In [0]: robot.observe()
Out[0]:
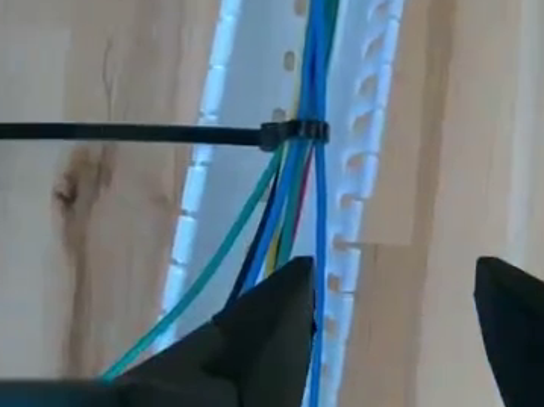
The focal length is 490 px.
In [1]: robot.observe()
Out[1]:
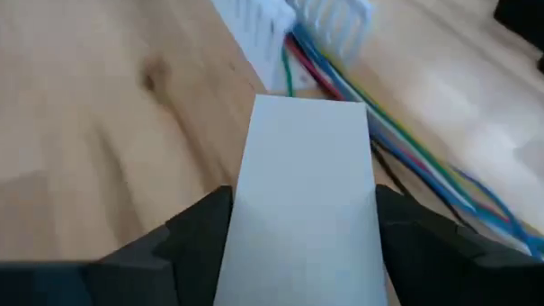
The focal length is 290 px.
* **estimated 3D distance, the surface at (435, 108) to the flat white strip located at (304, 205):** 12.0 cm
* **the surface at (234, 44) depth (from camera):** 17.8 cm
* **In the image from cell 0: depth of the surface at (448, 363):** 18.2 cm
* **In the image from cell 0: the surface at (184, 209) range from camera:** 17.1 cm
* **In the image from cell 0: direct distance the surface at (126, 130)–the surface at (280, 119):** 5.1 cm
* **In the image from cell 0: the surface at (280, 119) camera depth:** 17.7 cm
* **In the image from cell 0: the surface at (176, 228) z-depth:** 17.1 cm
